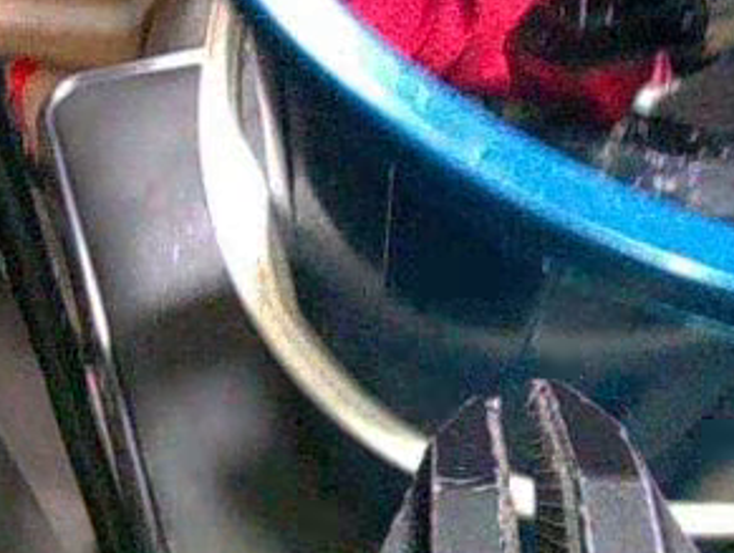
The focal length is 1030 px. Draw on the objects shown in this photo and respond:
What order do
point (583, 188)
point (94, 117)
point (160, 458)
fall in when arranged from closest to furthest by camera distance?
point (583, 188), point (160, 458), point (94, 117)

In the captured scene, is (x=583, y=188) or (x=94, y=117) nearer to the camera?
(x=583, y=188)

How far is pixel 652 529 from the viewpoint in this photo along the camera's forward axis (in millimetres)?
79

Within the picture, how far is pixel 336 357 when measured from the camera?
1.041 ft

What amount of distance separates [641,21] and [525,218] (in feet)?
0.377

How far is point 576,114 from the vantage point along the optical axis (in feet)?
1.142

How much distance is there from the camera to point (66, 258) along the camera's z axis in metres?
0.513

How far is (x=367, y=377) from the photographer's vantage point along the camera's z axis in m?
0.309

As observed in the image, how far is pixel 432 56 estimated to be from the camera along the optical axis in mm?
328

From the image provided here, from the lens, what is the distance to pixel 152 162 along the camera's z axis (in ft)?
1.824

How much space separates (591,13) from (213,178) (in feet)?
0.441

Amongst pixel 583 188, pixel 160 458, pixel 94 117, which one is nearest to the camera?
pixel 583 188

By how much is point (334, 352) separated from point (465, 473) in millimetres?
228

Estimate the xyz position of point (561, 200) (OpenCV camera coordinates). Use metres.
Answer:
(0.034, -0.013, 0.178)

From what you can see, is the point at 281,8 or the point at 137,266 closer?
the point at 281,8

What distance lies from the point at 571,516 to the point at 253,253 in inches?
10.24

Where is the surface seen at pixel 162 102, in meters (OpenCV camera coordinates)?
(-0.115, -0.098, 0.587)

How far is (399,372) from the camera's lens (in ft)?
0.959

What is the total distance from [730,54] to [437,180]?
104 mm

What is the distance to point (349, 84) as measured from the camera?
190 mm

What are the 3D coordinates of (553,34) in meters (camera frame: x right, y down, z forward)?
(0.055, -0.071, 0.304)

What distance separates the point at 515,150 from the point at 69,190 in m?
0.392
